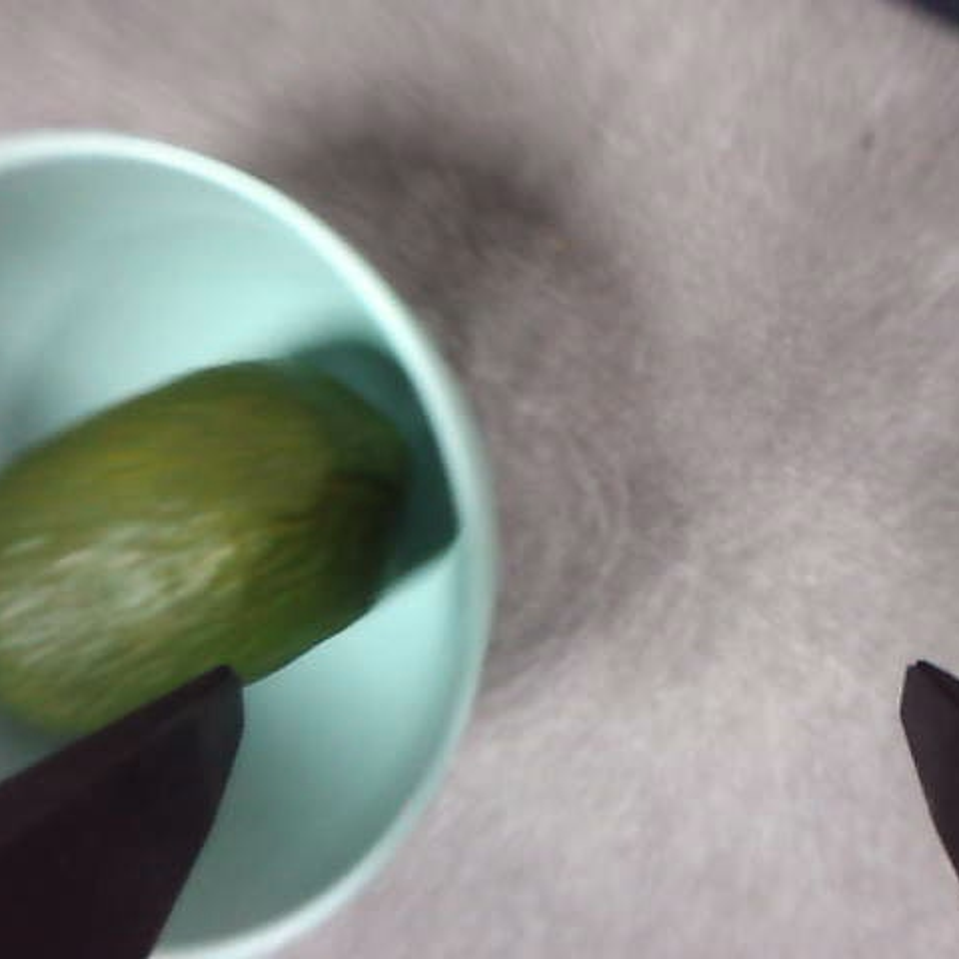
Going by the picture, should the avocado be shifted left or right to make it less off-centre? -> right
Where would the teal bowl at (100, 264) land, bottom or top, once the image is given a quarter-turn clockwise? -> top
